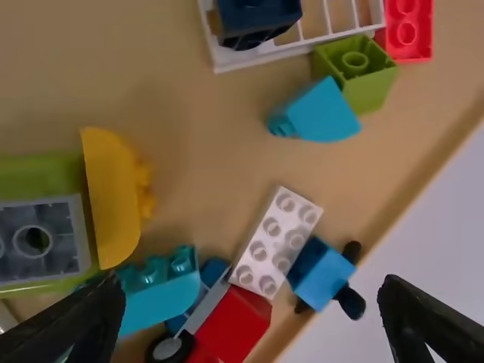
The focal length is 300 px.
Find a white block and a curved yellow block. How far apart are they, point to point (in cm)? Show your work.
White block: at (275, 242), depth ≈ 17.3 cm
Curved yellow block: at (114, 196), depth ≈ 12.9 cm
Offset in the image plane ≈ 8.0 cm
Depth offset = 17.3 - 12.9 = 4.4 cm
Total distance = √(offset in the image plane² + depth offset²) = √(8.0² + 4.4²) = 9.1 cm
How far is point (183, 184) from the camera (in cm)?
16.7
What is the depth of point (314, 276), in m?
0.163
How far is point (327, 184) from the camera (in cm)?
18.4
